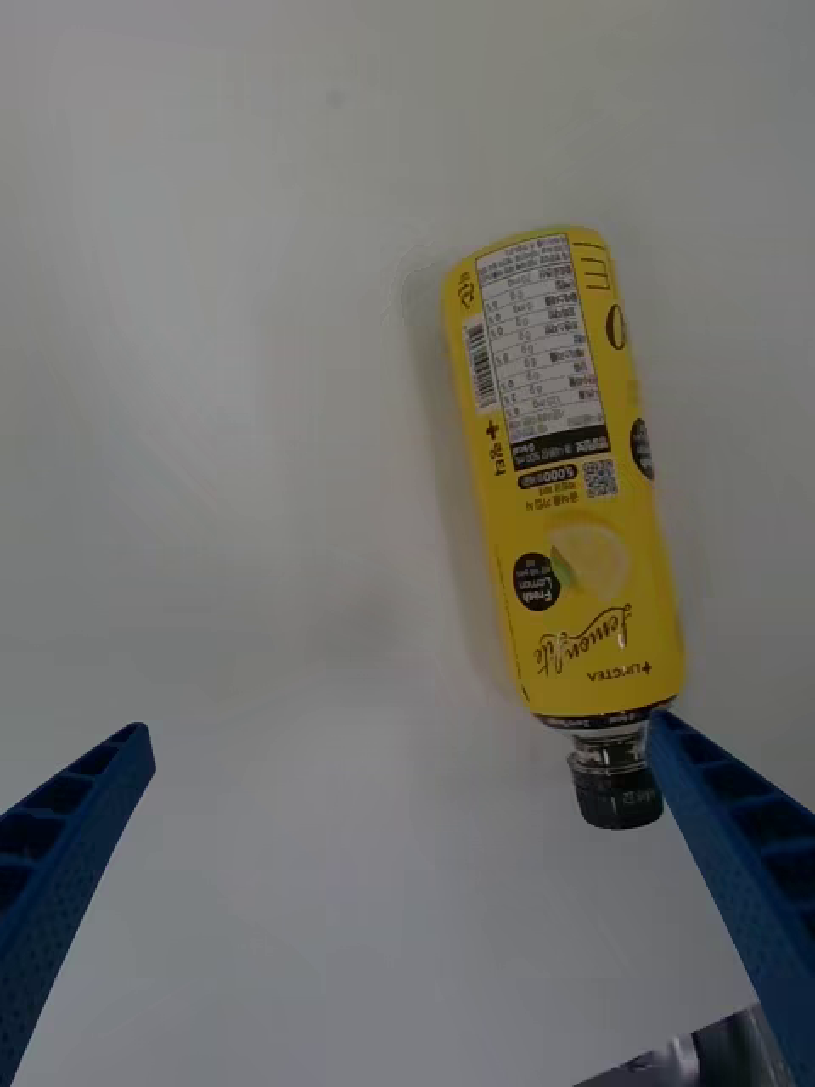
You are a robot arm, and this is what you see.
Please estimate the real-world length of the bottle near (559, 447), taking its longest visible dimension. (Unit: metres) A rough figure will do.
Around 0.20 m, longest side.
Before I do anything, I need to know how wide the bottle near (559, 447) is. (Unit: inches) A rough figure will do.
It's about 2 in across.
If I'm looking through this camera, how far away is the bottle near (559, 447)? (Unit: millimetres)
I'd estimate 215 mm.
